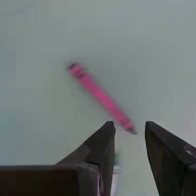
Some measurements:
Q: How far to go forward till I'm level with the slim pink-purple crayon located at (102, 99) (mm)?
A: 52
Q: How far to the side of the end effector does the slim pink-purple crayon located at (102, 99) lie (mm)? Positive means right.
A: -21
